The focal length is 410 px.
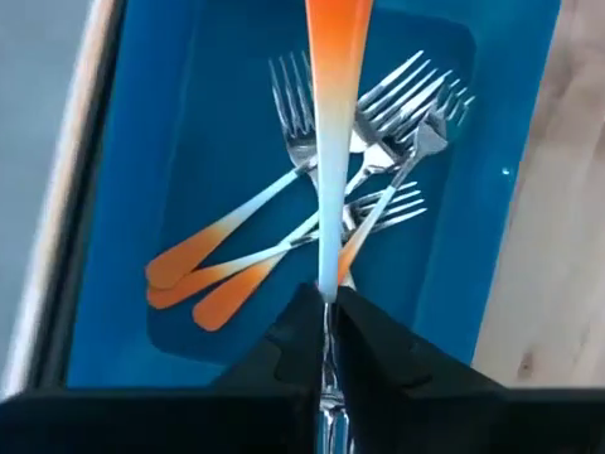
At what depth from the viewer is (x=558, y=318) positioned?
252mm

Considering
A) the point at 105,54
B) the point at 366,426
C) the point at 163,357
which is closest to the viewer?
the point at 366,426

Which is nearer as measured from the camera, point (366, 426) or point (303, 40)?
point (366, 426)

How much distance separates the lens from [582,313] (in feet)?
0.824

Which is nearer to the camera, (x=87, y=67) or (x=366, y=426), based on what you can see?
(x=366, y=426)

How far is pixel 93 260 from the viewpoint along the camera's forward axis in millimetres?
198

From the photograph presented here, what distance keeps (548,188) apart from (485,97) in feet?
0.236

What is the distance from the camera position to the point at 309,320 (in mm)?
82

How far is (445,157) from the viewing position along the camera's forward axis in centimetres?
24.2

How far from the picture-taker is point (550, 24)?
0.582ft

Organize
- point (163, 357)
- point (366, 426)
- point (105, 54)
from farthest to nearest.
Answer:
1. point (163, 357)
2. point (105, 54)
3. point (366, 426)

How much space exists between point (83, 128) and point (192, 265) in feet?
0.335

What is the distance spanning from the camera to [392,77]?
9.39 inches

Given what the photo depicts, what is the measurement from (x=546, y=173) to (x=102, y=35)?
0.890 ft

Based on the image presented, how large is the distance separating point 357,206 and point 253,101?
87 millimetres

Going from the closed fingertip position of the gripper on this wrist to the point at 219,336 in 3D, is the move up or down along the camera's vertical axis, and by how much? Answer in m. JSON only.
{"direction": "down", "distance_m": 0.048}

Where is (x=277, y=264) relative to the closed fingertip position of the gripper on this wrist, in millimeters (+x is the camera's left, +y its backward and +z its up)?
(22, -139, -3)

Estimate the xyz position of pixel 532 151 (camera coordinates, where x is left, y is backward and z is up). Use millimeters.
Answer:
(-136, -245, 44)

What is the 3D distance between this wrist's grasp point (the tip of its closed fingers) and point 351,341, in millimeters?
28

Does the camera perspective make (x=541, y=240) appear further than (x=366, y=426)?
Yes

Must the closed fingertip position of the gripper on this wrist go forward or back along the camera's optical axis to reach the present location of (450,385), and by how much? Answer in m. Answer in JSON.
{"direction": "back", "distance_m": 0.051}

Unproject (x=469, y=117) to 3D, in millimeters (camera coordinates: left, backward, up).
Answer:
(-95, -235, 62)

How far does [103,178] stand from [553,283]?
261 millimetres

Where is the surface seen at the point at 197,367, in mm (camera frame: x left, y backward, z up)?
(66, -253, -88)

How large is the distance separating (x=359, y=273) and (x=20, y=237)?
21.9cm

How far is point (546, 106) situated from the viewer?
0.243 meters

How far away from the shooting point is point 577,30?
239mm
